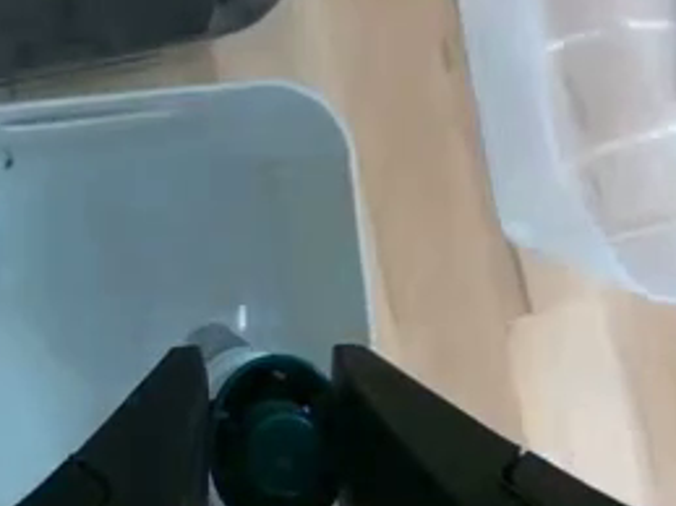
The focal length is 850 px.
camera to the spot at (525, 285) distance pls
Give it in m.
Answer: 0.352 m
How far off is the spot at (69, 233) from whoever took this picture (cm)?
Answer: 29.7 cm
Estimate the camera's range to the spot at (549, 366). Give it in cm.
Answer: 35.7 cm
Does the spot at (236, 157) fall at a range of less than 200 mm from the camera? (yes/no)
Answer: No
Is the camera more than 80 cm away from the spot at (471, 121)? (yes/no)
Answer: No
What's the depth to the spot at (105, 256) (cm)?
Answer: 30.1 cm
